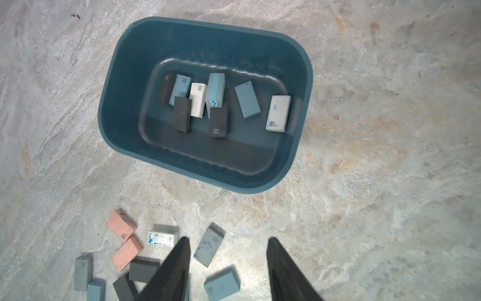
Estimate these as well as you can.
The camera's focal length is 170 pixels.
Could you work out how far sideways the hand needs to shift to line up with the box located at (200, 155)? A rough figure will do. Use a full sentence.
Measured left/right from the fingertips, the box located at (200, 155) sits 45 millimetres to the left.
Tell me how much farther the gripper must advance to line up with the box located at (200, 155). A rough figure will do. Use a full sentence.
Along the tool axis, the box located at (200, 155) sits beyond the tool tip by 158 millimetres.
